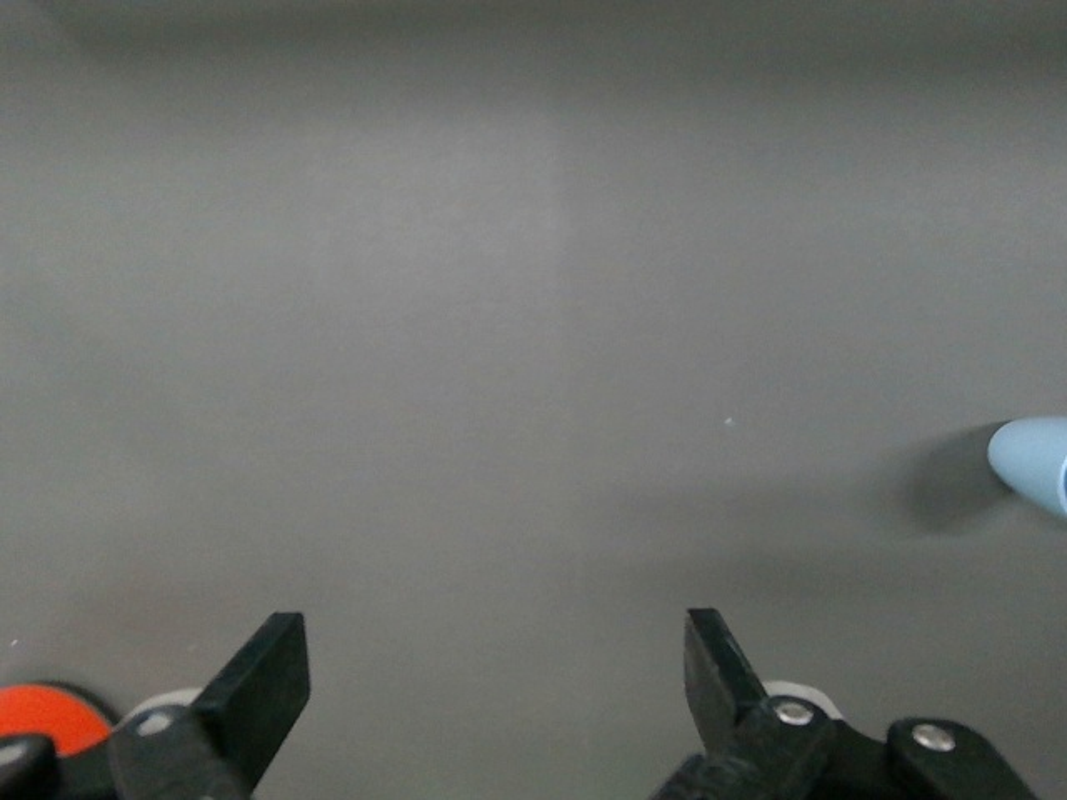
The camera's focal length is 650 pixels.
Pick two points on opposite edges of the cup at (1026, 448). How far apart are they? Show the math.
Actual size ≈ 6.6 cm
Endpoints: (1026, 419), (1026, 500)
Size in pixels = 500 - 419 = 81 px
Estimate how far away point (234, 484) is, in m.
0.60
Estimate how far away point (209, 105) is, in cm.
55.7
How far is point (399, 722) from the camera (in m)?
0.62
